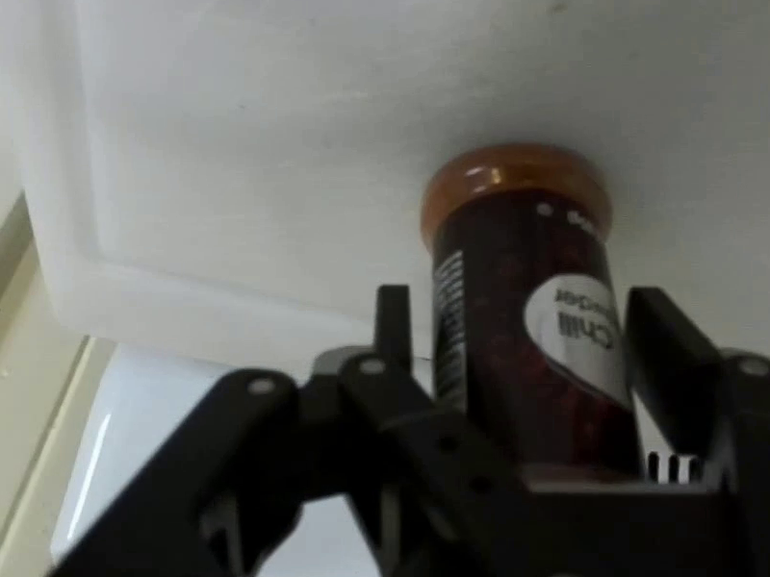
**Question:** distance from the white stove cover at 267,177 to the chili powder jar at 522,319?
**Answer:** distance from the white stove cover at 267,177 to the chili powder jar at 522,319 is roughly 8.4 centimetres

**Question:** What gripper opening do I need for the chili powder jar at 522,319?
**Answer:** The width of the chili powder jar at 522,319 is 4.2 centimetres.

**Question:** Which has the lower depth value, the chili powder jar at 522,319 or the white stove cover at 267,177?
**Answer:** Weighing the chili powder jar at 522,319 against the white stove cover at 267,177 for camera distance, the nearer is the chili powder jar.

